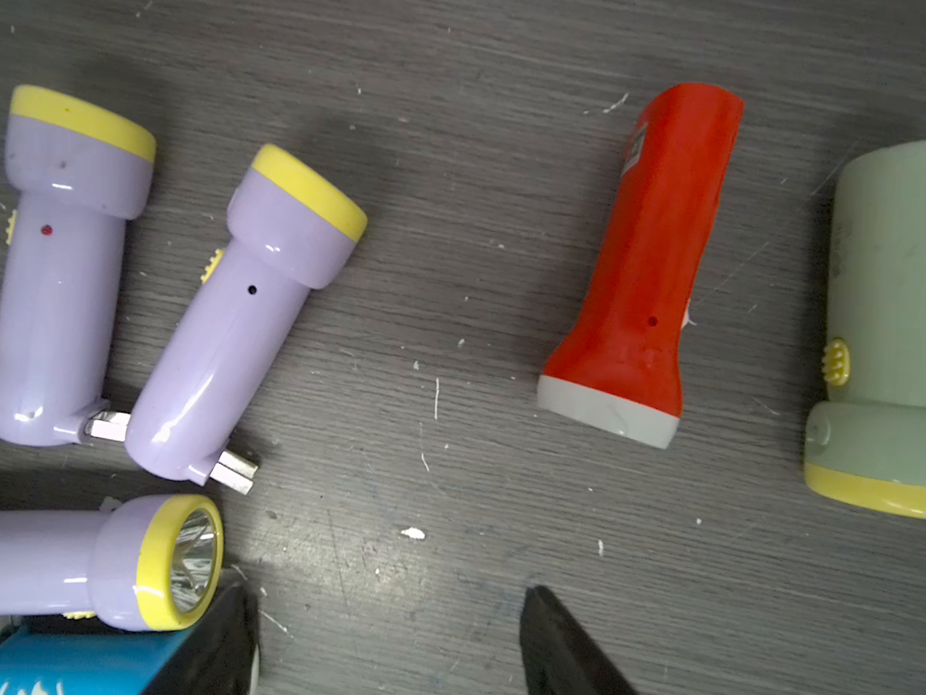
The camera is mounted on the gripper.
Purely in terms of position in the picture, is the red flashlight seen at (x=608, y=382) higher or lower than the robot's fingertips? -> higher
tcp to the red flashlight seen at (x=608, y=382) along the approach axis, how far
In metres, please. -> 0.07 m
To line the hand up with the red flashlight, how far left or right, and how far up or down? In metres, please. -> 0.07 m right, 0.01 m up
